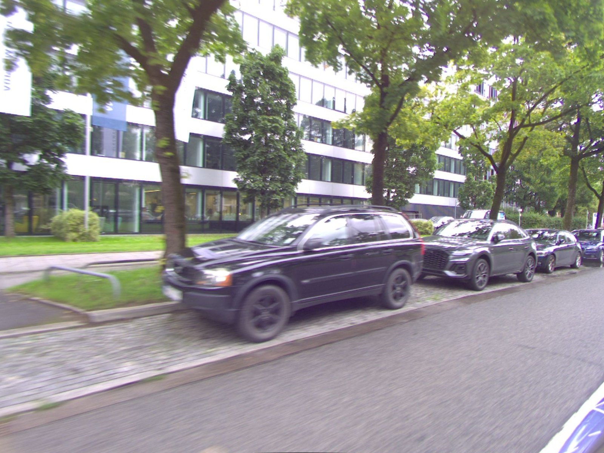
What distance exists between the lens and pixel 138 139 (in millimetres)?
23615

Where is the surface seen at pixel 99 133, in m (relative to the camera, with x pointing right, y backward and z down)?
(-11.91, -22.06, -5.29)

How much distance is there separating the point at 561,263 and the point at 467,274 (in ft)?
22.5

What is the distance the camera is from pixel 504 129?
14.8 m

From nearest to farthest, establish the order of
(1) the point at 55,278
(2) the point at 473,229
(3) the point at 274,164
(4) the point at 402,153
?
(1) the point at 55,278 → (2) the point at 473,229 → (3) the point at 274,164 → (4) the point at 402,153

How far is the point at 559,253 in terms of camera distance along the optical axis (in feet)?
41.0

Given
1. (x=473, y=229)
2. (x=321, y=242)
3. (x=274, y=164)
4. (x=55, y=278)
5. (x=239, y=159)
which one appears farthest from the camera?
(x=274, y=164)

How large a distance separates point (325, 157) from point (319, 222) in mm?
28762

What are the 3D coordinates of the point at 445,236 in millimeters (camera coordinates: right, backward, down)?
(3579, -9327, 228)

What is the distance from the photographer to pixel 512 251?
30.9ft

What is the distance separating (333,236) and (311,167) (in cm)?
3077

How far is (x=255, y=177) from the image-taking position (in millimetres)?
22705

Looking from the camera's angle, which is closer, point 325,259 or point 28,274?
point 325,259

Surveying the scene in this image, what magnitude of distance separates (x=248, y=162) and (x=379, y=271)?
18.1 meters

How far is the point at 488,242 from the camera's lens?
8909 mm

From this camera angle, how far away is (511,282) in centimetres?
987

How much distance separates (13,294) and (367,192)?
110 feet

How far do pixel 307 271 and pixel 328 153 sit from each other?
2940 cm

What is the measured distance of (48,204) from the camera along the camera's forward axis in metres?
20.6

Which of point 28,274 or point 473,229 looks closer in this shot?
point 28,274

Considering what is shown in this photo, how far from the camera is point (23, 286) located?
633cm

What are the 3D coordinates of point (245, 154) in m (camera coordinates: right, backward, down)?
(-3.54, -23.77, -4.43)
